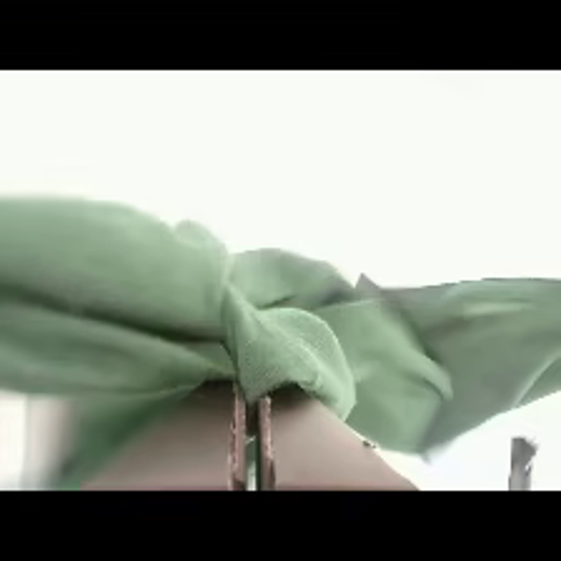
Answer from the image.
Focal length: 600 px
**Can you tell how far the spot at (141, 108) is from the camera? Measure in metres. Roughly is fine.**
Approx. 0.36 m

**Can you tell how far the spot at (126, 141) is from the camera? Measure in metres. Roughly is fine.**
Approx. 0.36 m

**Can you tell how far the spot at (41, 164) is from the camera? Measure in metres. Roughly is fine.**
Approx. 0.32 m

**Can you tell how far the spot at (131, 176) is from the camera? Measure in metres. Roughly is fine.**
Approx. 0.37 m

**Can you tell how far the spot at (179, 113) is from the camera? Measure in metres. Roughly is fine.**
Approx. 0.39 m

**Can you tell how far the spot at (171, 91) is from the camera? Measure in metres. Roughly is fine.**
Approx. 0.38 m

